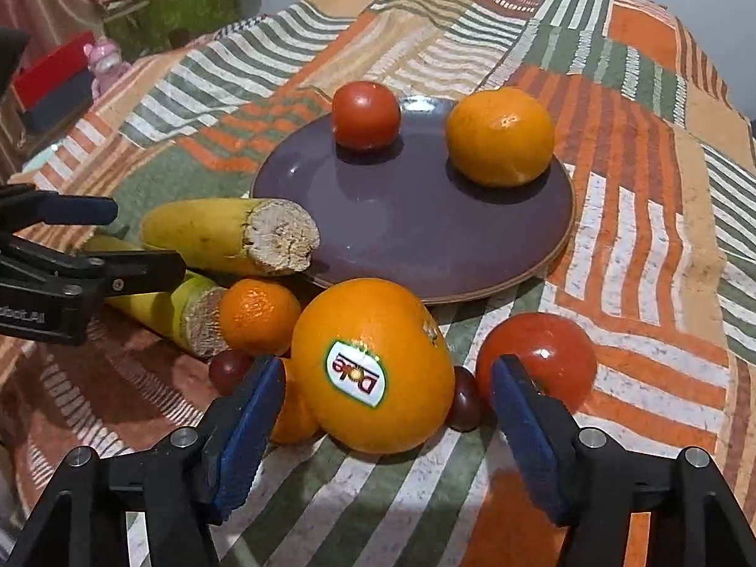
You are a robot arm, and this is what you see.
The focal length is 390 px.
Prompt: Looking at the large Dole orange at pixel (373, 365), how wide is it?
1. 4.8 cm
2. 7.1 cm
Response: 1

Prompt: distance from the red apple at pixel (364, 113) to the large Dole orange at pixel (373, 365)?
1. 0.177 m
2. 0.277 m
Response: 1

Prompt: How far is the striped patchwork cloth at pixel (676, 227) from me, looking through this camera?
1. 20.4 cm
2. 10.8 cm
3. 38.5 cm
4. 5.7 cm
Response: 1

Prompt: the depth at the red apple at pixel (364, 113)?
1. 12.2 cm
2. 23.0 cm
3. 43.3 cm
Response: 2

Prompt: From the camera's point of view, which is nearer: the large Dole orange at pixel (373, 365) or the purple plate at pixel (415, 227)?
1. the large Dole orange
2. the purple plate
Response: 1

